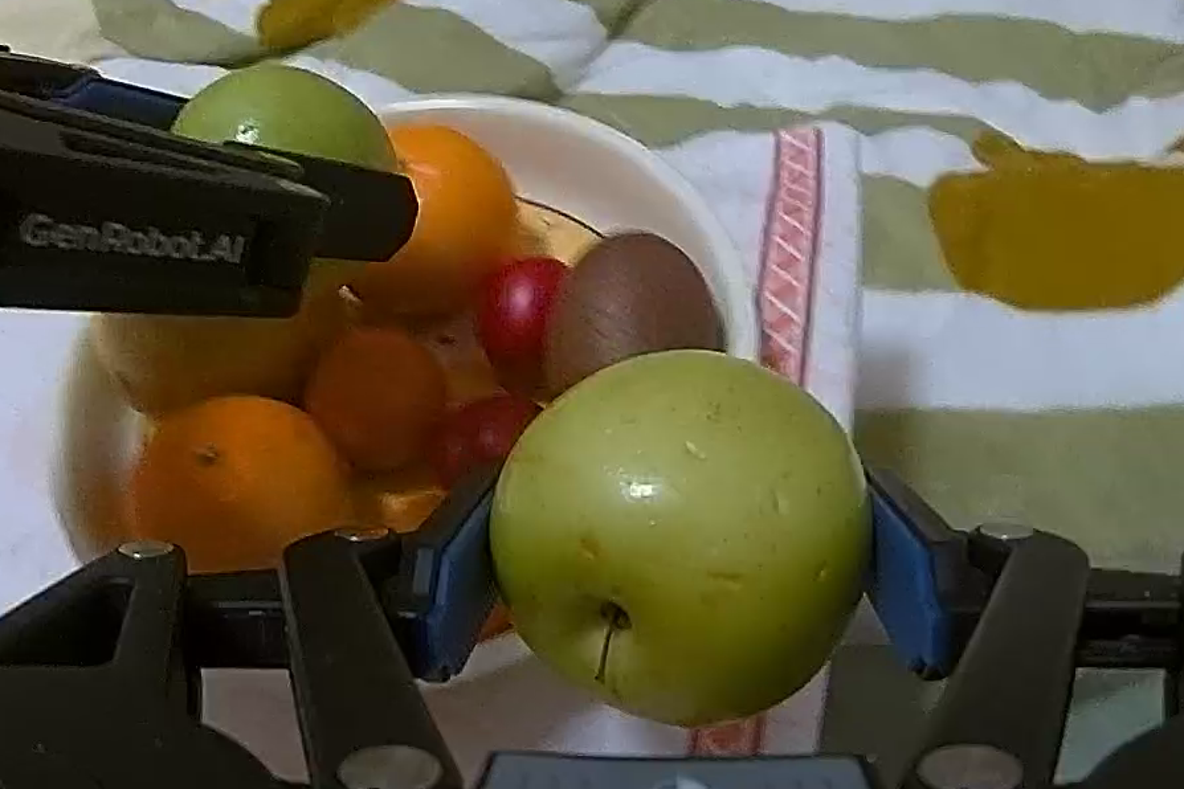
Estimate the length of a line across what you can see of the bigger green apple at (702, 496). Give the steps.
True span ≈ 4.7 cm
Edge pixels: (592, 690), (773, 374)
Apparent span = √((773 − 592)² + (690 − 374)²) = 364 px
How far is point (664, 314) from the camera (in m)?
0.24
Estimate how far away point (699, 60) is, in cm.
72.0
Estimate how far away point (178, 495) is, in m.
0.21
